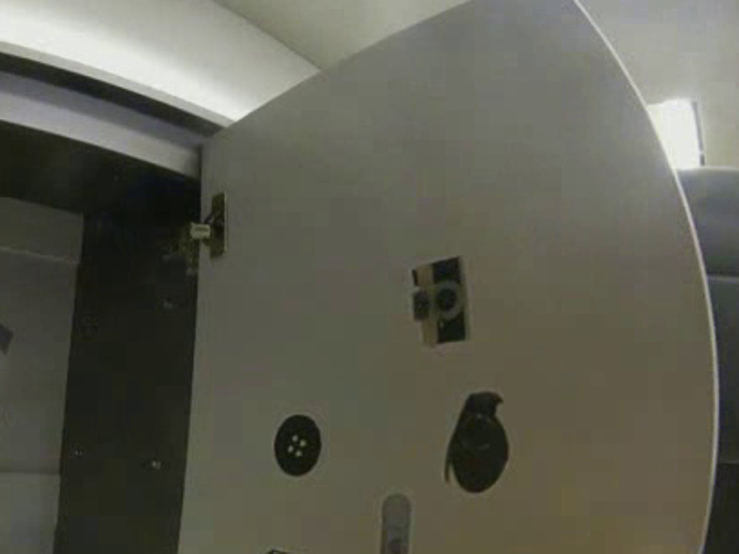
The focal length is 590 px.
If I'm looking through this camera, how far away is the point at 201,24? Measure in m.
1.507 meters
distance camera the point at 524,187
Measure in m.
0.315 meters
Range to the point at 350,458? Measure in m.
0.328 meters
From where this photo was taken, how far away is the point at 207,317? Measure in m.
0.447 meters
